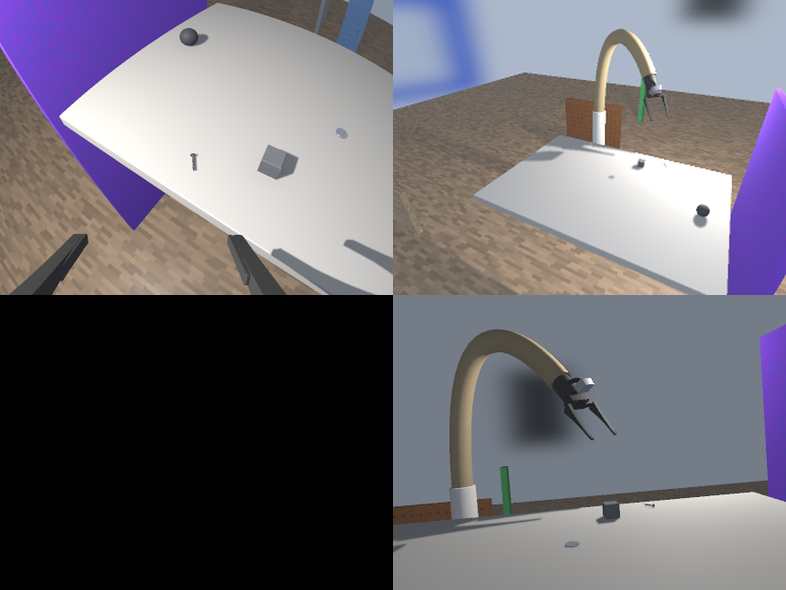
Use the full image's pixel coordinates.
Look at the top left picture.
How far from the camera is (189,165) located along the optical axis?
34.9 centimetres

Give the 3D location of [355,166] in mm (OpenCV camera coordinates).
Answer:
(265, 23, 346)

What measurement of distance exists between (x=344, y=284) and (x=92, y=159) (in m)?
0.642

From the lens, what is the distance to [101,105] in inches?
16.94

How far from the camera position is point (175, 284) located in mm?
948

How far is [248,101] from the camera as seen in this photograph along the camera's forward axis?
0.426 m

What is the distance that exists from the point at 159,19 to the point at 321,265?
0.660m

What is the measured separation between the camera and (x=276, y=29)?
1.975 ft

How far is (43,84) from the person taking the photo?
0.403 m

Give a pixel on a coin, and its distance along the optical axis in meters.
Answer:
(341, 133), 0.384 meters

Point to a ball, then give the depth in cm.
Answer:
(189,36), 50.9 cm

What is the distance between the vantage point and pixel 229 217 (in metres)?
0.302

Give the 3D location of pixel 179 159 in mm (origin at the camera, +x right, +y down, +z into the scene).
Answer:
(-25, 17, 355)

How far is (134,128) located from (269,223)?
255 mm

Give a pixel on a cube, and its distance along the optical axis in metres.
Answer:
(272,161), 0.316 metres

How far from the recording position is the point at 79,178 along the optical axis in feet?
4.180
